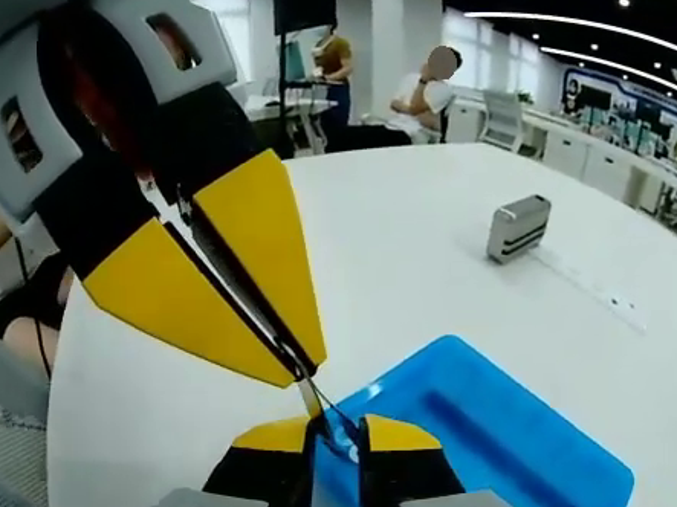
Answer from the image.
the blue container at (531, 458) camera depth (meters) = 0.149
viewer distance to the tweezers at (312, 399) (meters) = 0.090
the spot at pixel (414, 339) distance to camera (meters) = 0.267
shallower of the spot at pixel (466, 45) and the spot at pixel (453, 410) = spot at pixel (453, 410)
